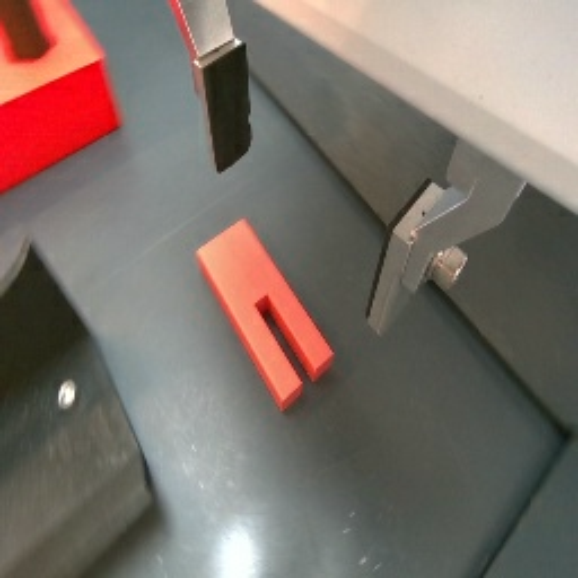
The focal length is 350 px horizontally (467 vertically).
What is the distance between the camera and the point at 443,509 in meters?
0.196

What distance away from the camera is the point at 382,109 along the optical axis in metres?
0.270

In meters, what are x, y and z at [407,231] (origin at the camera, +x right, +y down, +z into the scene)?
(0.038, -0.013, 0.106)

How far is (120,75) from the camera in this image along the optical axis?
35.1cm

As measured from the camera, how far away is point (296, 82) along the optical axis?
0.317 metres

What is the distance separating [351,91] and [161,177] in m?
0.165

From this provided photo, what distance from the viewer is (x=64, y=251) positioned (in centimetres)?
26.0

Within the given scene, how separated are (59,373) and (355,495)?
185mm

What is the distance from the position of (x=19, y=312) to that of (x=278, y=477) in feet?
0.507

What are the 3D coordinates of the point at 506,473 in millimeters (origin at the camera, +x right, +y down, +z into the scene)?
(132, 81, 205)

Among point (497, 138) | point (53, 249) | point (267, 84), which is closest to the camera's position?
point (497, 138)

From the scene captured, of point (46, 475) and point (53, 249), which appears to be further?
point (53, 249)

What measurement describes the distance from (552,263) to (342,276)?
0.421 ft

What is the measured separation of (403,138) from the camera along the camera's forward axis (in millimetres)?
261

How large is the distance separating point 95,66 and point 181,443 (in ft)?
0.763

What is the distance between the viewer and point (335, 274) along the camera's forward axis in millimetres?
260

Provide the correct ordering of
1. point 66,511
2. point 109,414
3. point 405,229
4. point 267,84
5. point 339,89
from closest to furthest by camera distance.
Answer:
1. point 405,229
2. point 66,511
3. point 109,414
4. point 339,89
5. point 267,84

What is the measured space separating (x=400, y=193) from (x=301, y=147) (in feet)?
0.319

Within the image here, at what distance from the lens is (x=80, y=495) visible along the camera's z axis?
186 millimetres

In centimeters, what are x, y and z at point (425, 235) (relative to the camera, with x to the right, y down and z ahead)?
(4.2, -1.2, 10.2)

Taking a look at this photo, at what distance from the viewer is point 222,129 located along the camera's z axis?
5.55 inches

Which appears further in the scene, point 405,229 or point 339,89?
point 339,89
